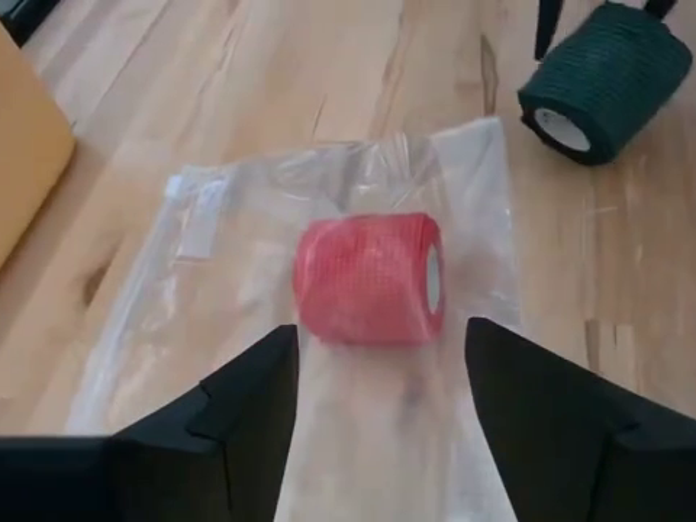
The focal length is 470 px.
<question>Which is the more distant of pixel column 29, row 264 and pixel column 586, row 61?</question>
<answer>pixel column 29, row 264</answer>
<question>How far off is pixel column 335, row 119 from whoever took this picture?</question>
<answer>0.302 m</answer>
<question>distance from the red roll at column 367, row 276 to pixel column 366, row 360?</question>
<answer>0.050 m</answer>
